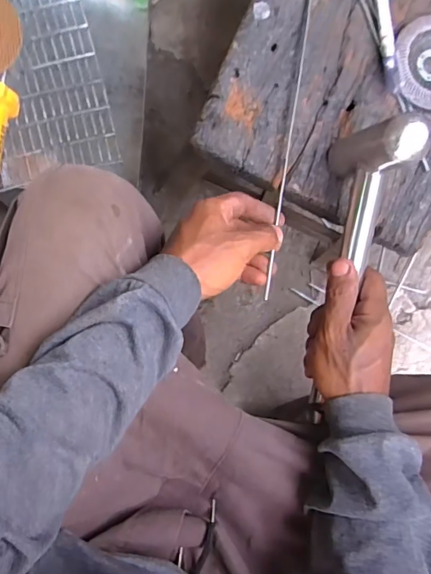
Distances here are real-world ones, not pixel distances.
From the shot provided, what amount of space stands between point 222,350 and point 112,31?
1.786 ft

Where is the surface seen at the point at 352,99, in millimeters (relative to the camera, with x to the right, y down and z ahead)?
(126, -172, 460)

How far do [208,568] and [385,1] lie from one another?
1.759ft

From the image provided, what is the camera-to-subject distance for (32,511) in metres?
0.262

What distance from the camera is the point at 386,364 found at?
14.65 inches

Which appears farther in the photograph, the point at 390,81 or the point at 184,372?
the point at 390,81

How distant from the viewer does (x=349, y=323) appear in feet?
1.234

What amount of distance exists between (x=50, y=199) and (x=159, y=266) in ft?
0.332

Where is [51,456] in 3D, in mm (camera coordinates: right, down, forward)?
(-104, 109, 265)

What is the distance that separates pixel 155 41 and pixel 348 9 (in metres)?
0.480

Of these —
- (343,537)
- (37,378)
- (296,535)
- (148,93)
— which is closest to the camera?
(37,378)

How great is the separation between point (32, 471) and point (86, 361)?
77mm

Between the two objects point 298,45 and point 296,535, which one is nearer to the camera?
point 296,535

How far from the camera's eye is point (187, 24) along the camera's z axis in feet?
2.831

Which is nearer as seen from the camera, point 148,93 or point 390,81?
point 390,81

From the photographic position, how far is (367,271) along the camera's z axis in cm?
41.1

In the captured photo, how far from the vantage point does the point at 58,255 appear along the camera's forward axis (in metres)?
0.339

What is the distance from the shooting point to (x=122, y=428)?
1.054 feet

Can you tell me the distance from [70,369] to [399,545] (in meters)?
0.266

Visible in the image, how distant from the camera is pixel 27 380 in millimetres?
283

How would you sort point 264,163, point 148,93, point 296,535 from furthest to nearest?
point 148,93 → point 264,163 → point 296,535

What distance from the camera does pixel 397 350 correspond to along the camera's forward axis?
2.862ft

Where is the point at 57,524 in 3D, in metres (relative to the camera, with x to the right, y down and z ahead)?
(-0.110, 0.166, 0.285)
